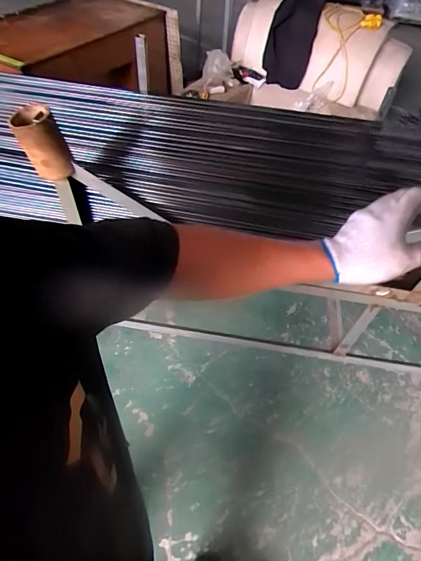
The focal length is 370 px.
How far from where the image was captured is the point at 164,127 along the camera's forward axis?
116.0 centimetres

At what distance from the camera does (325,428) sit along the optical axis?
5.263ft

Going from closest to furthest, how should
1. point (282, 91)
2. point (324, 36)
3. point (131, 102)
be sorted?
point (131, 102) < point (324, 36) < point (282, 91)

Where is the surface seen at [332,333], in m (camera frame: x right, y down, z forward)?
(0.493, 0.214, 1.481)

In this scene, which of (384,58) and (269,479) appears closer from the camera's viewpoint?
(269,479)

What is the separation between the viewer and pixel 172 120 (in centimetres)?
117.7

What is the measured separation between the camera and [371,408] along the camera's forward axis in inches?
65.92

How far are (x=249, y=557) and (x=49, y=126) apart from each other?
143.7 cm

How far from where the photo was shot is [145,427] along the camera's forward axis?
155.3 cm

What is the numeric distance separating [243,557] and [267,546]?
0.092m

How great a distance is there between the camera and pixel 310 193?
1.008m

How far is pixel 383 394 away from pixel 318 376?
304 millimetres

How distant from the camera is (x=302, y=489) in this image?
144.0cm

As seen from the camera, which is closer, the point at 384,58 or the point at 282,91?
the point at 384,58

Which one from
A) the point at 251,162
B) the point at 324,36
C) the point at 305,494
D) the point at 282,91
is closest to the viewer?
the point at 251,162

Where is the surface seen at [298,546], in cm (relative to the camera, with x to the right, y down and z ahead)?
(30.8, 92.8, 128.1)

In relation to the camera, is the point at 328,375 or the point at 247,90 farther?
the point at 247,90

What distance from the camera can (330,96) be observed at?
2.205 metres

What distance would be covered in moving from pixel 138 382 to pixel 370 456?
104.6 centimetres

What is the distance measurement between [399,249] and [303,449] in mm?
1326

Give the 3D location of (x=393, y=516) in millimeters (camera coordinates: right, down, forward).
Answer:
(689, 892, 1384)

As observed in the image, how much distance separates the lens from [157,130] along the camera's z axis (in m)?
1.149

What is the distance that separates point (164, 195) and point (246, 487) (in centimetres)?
116.4
